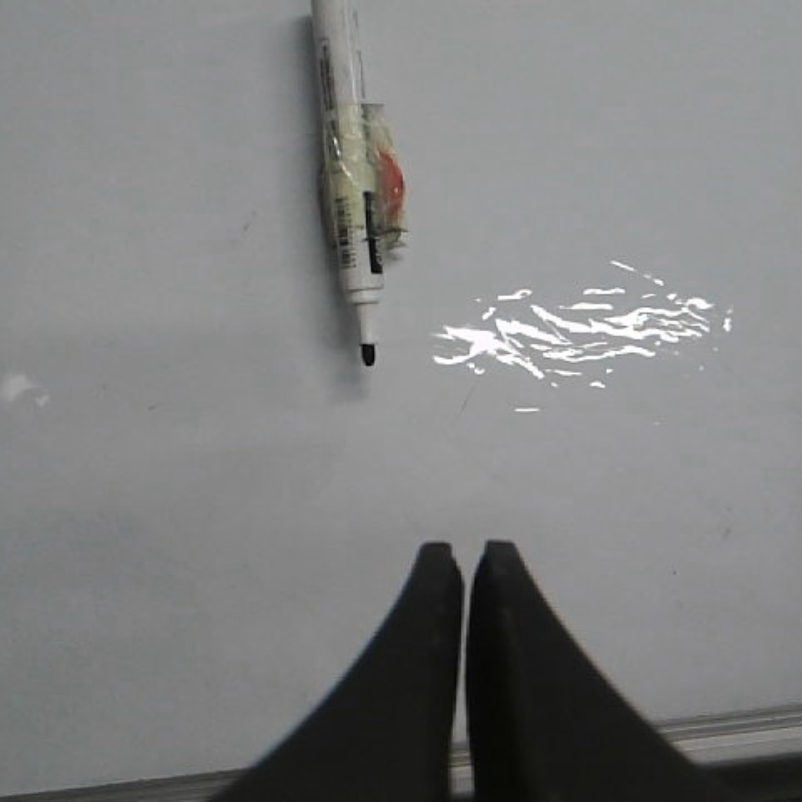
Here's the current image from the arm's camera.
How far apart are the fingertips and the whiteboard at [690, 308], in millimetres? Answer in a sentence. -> The gap from the gripper tips to the whiteboard at [690, 308] is around 220 millimetres.
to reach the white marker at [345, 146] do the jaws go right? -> no
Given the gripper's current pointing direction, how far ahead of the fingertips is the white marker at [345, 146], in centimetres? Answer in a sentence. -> Along the gripper's pointing direction, the white marker at [345, 146] lies ahead of the fingertips by 18.5 centimetres.
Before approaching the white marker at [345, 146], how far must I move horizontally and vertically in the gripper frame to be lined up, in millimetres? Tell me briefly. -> Go 38 millimetres left and 45 millimetres up.
